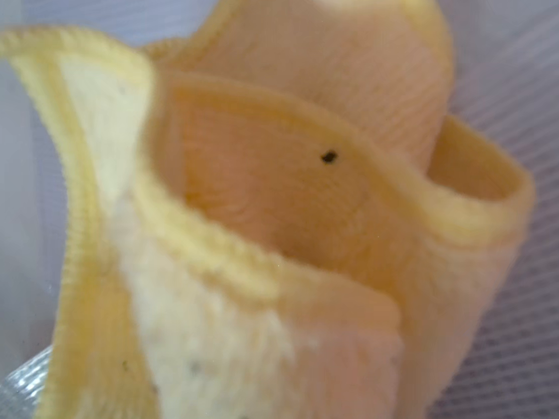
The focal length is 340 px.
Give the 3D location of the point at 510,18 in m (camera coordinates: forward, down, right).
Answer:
(0.067, -0.036, 0.048)

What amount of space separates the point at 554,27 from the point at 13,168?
251 millimetres

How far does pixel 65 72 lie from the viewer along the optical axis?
6.8cm

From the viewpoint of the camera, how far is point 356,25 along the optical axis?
0.228ft

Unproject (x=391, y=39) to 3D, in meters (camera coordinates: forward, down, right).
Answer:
(0.067, -0.031, 0.023)

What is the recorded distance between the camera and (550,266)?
0.065 m

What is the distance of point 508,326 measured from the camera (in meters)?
0.071

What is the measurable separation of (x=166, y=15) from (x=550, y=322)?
0.140 meters

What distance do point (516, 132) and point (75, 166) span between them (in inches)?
3.62

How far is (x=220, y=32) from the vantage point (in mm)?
76

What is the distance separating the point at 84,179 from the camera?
75 millimetres

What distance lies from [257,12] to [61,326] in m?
0.078

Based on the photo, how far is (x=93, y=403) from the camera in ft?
0.245

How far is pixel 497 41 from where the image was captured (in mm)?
69

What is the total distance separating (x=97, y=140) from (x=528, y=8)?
0.089 metres

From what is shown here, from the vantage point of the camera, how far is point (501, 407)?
0.073 metres

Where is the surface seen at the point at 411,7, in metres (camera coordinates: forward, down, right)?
(0.067, -0.037, 0.026)

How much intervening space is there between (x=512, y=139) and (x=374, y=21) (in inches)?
1.45
